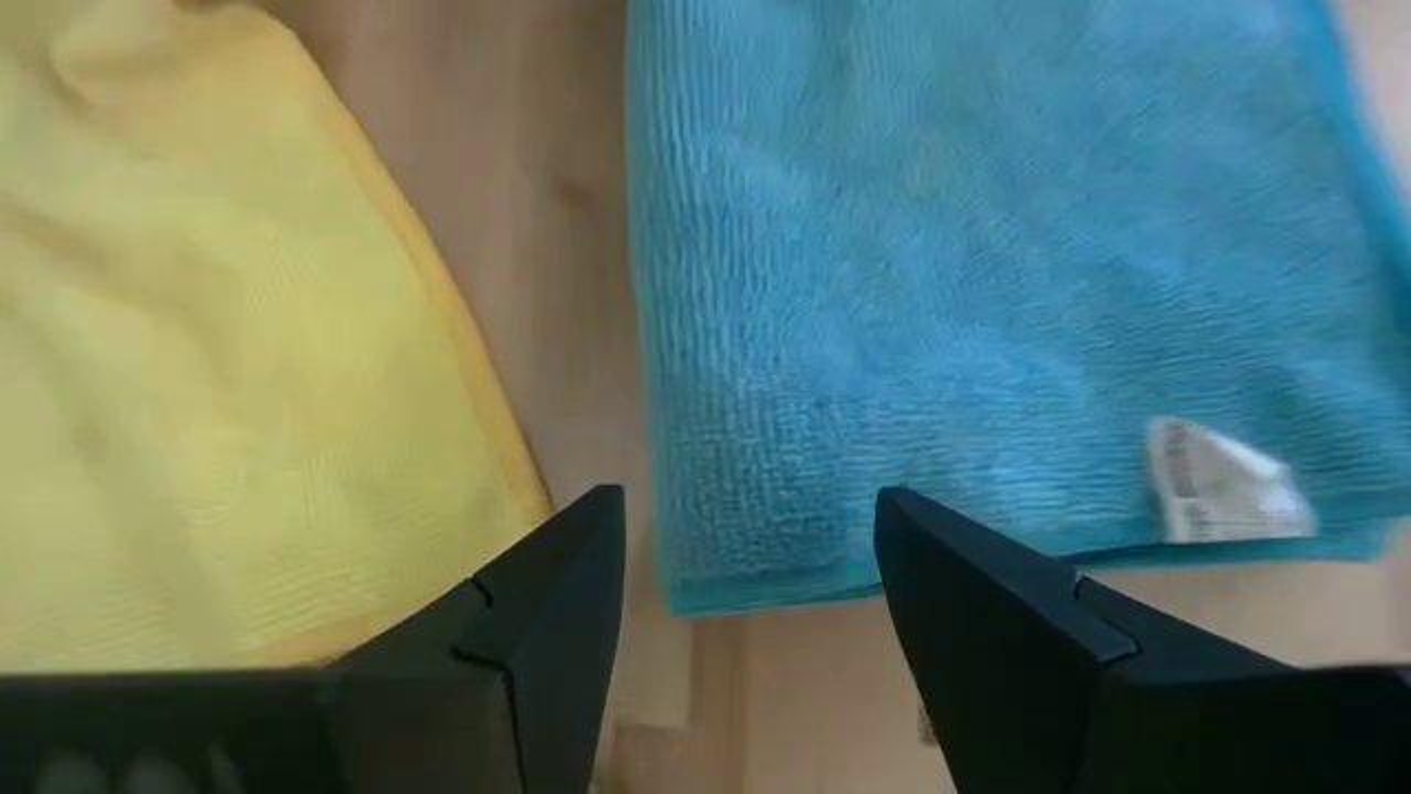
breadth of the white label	2.4 cm
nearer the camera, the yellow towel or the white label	the white label
